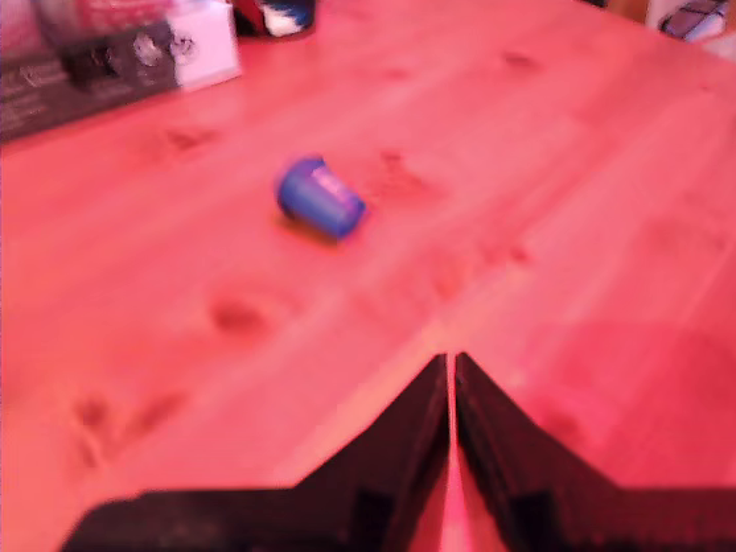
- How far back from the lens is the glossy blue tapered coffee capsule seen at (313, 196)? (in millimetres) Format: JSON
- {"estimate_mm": 306}
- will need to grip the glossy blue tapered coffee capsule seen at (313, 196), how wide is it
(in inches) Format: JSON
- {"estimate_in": 1.2}
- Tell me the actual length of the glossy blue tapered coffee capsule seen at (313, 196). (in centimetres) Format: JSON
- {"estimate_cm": 4.4}
